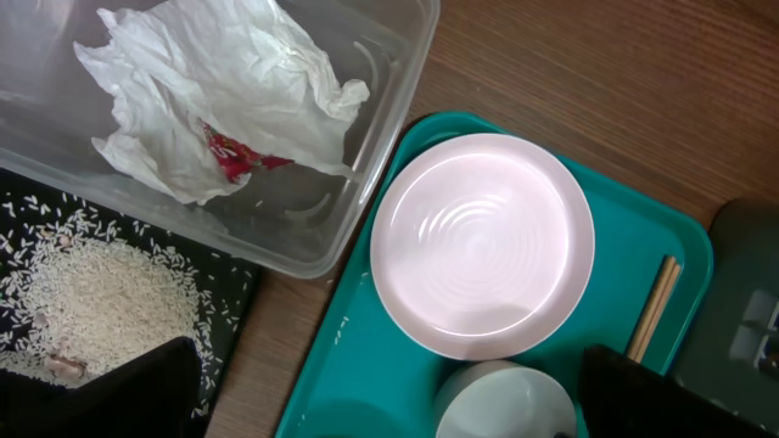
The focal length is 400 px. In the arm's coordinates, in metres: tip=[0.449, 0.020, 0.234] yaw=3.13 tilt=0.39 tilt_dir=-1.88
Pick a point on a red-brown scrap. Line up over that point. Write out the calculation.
Red-brown scrap: pixel (66, 365)
Where the gripper would land: (357, 238)
Gap right in the picture ≈ -0.232 m
Gap up in the picture ≈ -0.103 m
Picture right, in the arm's axes = (cos(yaw), sin(yaw)) = (cos(3.13), sin(3.13)) = (-1.000, 0.012)
Picture up, in the arm's axes = (-sin(yaw), cos(yaw)) = (-0.012, -1.000)
Move = gap right × picture right + gap up × picture up = -0.232 × (-1.000, 0.012) + (-0.103) × (-0.012, -1.000) = (0.233, 0.100) m
New position = tip + move = (0.449, 0.020) + (0.233, 0.100) = (0.682, 0.120) m
Length of the move = √(0.233² + 0.100²) = 0.254 m
Lined up to begin with (within 0.02 m)? 0.254 ≥ 0.02, so no
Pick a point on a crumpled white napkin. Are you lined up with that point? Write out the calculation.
Crumpled white napkin: pixel (219, 84)
Where the gripper would land: (357, 238)
Gap right in the picture ≈ -0.093 m
Gap up in the picture ≈ 0.109 m
Picture right, in the arm's axes = (cos(yaw), sin(yaw)) = (cos(3.13), sin(3.13)) = (-1.000, 0.012)
Picture up, in the arm's axes = (-sin(yaw), cos(yaw)) = (-0.012, -1.000)
Move = gap right × picture right + gap up × picture up = -0.093 × (-1.000, 0.012) + 0.109 × (-0.012, -1.000) = (0.092, -0.110) m
New position = tip + move = (0.449, 0.020) + (0.092, -0.110) = (0.541, -0.090) m
Length of the move = √(0.092² + (-0.110)²) = 0.143 m
Lined up (within 0.02 m)? 0.143 ≥ 0.02, so no
